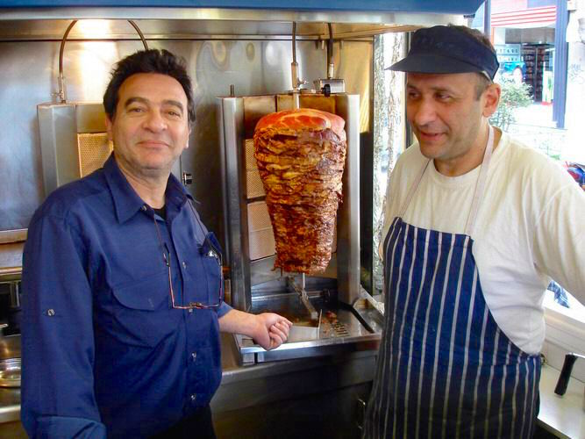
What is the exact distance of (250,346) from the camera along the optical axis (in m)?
2.12

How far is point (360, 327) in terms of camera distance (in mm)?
2334

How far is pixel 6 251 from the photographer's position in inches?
92.0

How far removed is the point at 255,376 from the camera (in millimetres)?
2143

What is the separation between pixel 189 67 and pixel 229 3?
4.12ft

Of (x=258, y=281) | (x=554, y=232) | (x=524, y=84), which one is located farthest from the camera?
(x=524, y=84)

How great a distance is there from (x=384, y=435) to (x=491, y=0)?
216 centimetres

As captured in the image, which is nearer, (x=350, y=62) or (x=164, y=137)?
(x=164, y=137)

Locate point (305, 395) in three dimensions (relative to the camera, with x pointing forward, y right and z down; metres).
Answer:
(2.32, 0.05, 0.71)

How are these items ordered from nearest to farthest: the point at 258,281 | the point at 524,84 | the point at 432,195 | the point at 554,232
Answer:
the point at 554,232, the point at 432,195, the point at 258,281, the point at 524,84

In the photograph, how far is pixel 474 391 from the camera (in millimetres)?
1606

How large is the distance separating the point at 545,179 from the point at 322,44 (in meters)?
1.52

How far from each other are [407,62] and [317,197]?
2.25 ft

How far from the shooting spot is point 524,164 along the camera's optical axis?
153 centimetres

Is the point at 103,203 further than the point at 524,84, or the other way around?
the point at 524,84

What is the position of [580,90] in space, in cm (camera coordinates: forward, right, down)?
(269, 134, -60)

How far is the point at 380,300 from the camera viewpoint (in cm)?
291

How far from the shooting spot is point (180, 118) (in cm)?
159

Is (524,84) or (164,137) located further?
(524,84)

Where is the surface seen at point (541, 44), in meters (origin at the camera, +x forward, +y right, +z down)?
(2.94, 1.27, -0.89)

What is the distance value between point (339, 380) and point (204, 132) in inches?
48.8

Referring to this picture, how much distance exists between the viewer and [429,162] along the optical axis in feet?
5.76

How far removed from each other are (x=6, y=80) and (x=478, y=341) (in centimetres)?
201
